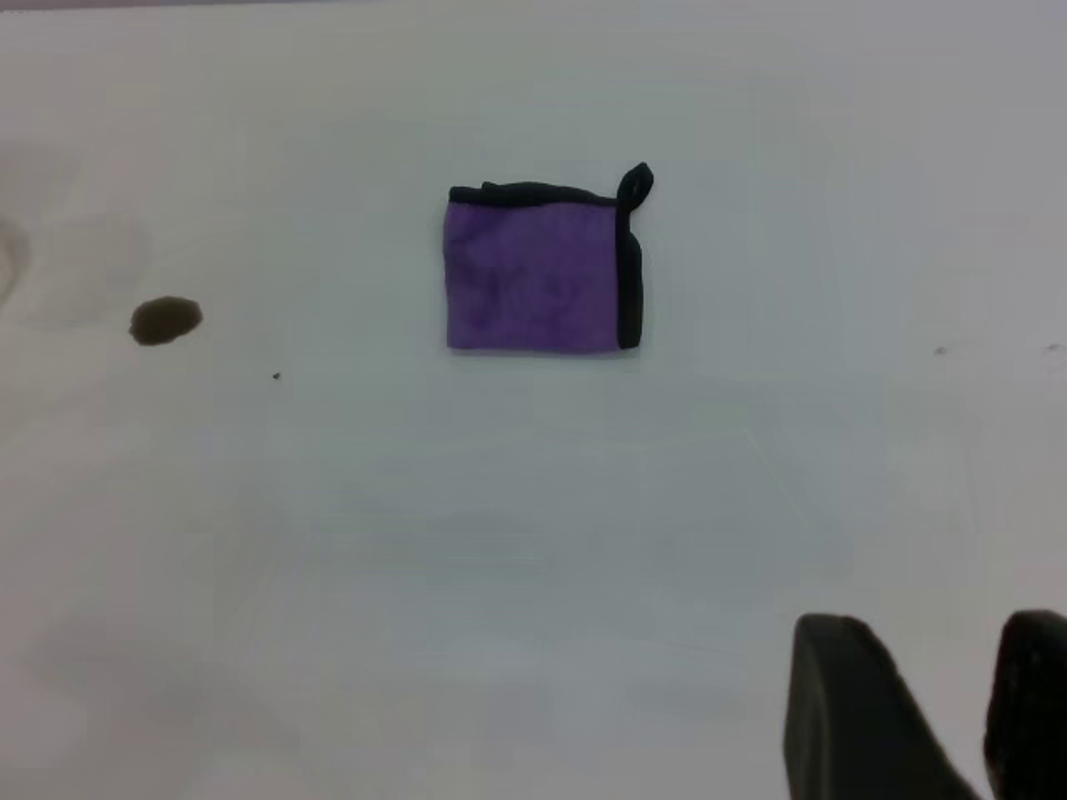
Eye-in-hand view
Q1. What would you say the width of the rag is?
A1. 11.9 cm.

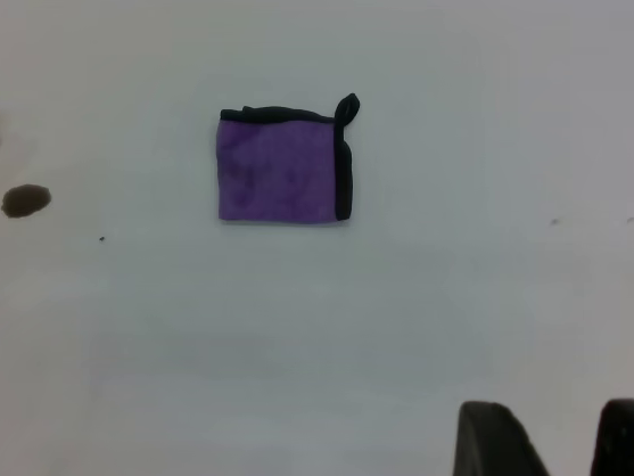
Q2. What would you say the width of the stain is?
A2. 4.2 cm.

